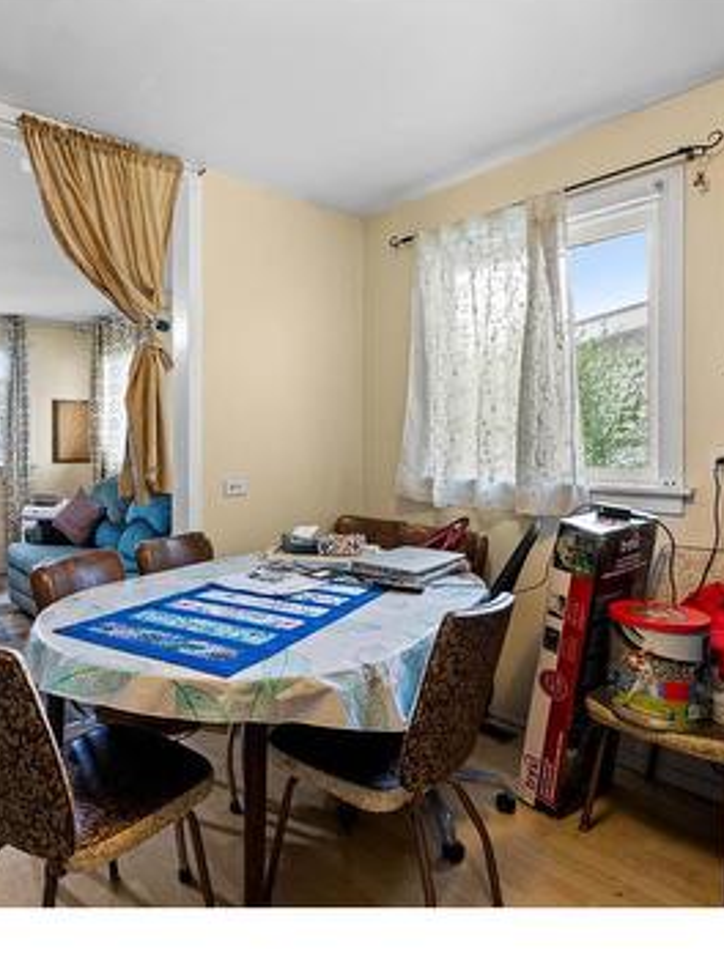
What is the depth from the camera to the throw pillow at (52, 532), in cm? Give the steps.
Edge pixels: (29, 541), (71, 543)
True span parallel to the image plane ~ 33.9 cm
Span in the image = sqrt((71 - 29)**2 + (543 - 541)**2) = 42 px
Focal length ~ 630 px
Distance = focal length * true span / span in the image = 630 * 33.9 / 42 = 508.5 cm
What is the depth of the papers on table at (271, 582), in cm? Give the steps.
Edge pixels: (220, 576), (315, 588)
True span parallel to the image plane ~ 32.0 cm
Span in the image = sqrt((315 - 220)**2 + (588 - 576)**2) = 96 px
Distance = focal length * true span / span in the image = 630 * 32.0 / 96 = 210.0 cm
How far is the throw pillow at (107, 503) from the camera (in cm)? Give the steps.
Edge pixels: (104, 478), (119, 524)
True span parallel to the image plane ~ 37.2 cm
Span in the image = sqrt((119 - 104)**2 + (524 - 478)**2) = 48 px
Distance = focal length * true span / span in the image = 630 * 37.2 / 48 = 488.2 cm
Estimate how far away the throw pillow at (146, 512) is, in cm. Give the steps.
Edge pixels: (125, 515), (172, 515)
True span parallel to the image plane ~ 31.1 cm
Span in the image = 172 - 125 = 47 px
Distance = focal length * true span / span in the image = 630 * 31.1 / 47 = 416.9 cm
